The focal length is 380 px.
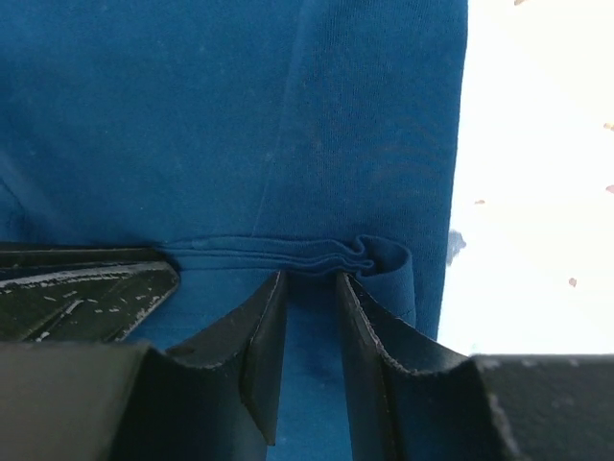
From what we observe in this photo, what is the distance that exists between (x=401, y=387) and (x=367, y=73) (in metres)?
0.105

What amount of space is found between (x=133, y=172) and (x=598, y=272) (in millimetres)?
178

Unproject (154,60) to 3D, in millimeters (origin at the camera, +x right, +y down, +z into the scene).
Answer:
(-58, -64, 136)

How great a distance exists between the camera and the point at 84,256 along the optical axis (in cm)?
14.1

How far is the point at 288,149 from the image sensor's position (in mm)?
135

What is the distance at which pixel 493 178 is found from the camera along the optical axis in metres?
0.129

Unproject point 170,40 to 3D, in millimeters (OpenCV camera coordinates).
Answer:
(-51, -69, 133)

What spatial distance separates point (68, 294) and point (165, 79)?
0.084 metres

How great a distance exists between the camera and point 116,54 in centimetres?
13.8

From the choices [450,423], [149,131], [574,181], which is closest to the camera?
[450,423]

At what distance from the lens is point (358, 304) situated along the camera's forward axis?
0.106 m

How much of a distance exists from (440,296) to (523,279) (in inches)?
1.19

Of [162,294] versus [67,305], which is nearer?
[67,305]

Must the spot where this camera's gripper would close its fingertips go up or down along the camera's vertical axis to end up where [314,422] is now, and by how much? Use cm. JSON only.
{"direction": "down", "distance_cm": 6.9}

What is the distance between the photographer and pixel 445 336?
0.499ft

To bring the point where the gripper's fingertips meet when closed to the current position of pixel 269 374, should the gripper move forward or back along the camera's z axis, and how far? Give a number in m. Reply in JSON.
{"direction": "back", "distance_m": 0.056}

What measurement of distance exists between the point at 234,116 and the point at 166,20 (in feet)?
0.131

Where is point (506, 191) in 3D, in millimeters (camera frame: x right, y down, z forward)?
(66, -16, 130)

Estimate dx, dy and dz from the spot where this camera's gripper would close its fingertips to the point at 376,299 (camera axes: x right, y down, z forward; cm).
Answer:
(2.4, 0.5, -1.1)

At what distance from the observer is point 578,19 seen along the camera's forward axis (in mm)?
110

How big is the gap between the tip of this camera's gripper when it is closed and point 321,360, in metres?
0.040

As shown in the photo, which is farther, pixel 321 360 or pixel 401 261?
pixel 321 360

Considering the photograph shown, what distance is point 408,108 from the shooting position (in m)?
0.124

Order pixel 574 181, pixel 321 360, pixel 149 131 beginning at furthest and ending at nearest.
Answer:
pixel 321 360, pixel 149 131, pixel 574 181

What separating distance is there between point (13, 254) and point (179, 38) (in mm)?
93

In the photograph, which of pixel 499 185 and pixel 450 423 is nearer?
pixel 450 423

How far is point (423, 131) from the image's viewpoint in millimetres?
126
